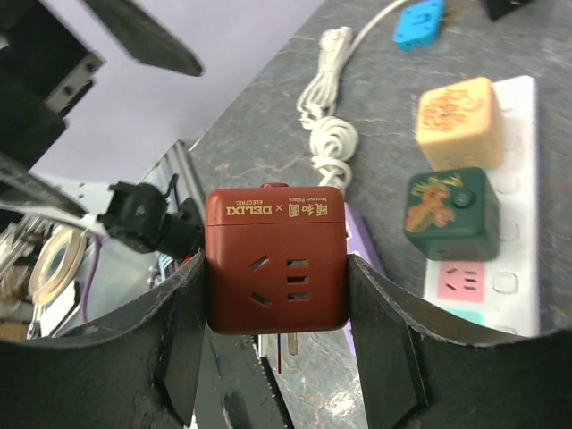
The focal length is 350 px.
3D dist the green cube @ (451,222) to the red plug @ (274,246) (millimetres): 164
the red plug est. width (millimetres): 54
nearest pick (the green cube, the red plug): red plug
